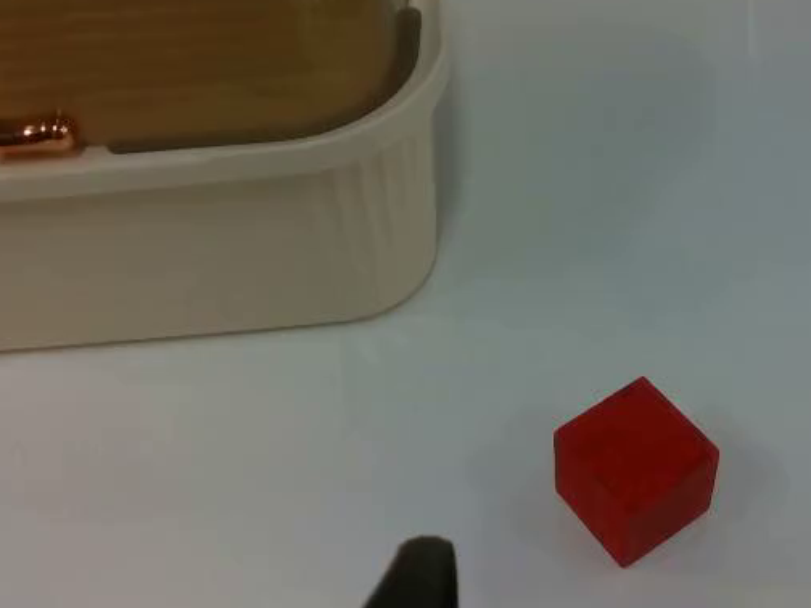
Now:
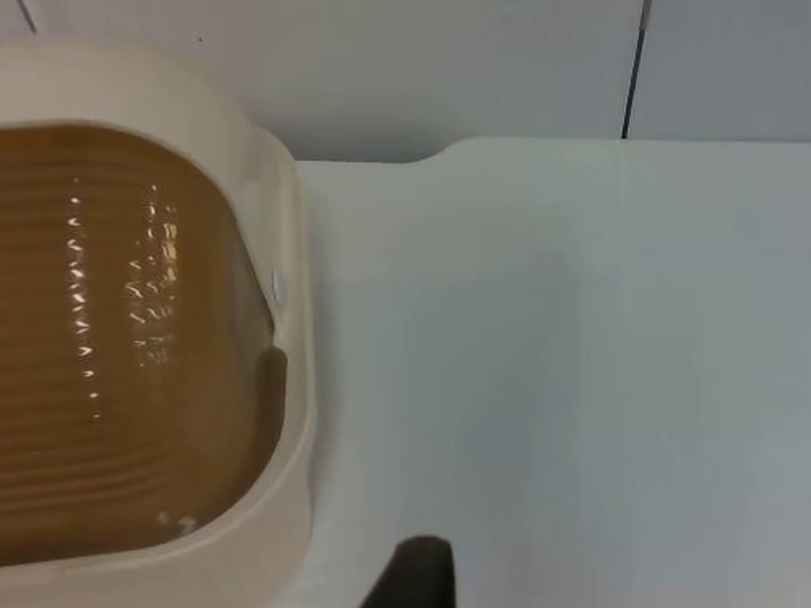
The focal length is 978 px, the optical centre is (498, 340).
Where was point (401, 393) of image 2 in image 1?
[525, 157]
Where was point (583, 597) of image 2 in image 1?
[711, 314]
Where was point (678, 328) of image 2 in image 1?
[809, 106]
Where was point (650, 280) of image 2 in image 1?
[780, 70]
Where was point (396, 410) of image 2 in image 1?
[520, 170]
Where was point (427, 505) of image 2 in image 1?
[550, 242]
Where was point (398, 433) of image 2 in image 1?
[521, 187]
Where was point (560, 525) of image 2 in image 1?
[687, 258]
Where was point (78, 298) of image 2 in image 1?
out of view
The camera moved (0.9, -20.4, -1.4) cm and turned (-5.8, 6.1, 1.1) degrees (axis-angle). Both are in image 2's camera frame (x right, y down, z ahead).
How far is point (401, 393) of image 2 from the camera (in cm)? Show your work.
Match in image 1: (525, 157)
Lens distortion: small
Without the rotation = (525, 157) rotated by (5.8, -6.1, -1.1) degrees = (415, 52)
Parallax in y = 52 − 393 = -341 px
Pixels from centre = 52 − 340 = -288 px
Depth = (focal length × move down − pixels from centre × move ahead) ÷ parallax = (978 × (-20.4) − (-288) × (-1.4)) ÷ (-341) = (-19951.2 − 403.2) ÷ (-341) = -20354.4 ÷ (-341) = 59.7 cm
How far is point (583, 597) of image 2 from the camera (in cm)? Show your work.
Match in image 1: (711, 314)
Lens distortion: small
Without the rotation = (711, 314) rotated by (5.8, -6.1, -1.1) degrees = (604, 212)
Parallax in y = 212 − 597 = -385 px
Pixels from centre = 212 − 340 = -128 px
Depth = (focal length × move down − pixels from centre × move ahead) ÷ parallax = (978 × (-20.4) − (-128) × (-1.4)) ÷ (-385) = (-19951.2 − 179.2) ÷ (-385) = -20130.4 ÷ (-385) = 52.3 cm
